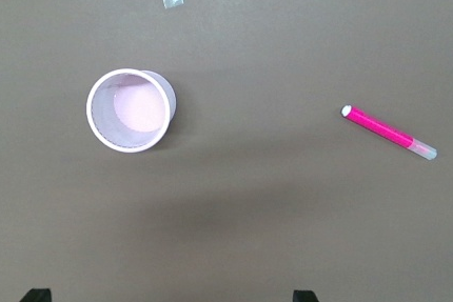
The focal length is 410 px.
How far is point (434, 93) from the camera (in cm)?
50.8
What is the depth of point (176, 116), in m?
0.53
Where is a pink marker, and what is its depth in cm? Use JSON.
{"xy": [389, 132], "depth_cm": 51.2}
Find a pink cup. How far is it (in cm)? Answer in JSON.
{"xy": [131, 111], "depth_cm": 52.5}
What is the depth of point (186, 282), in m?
0.58
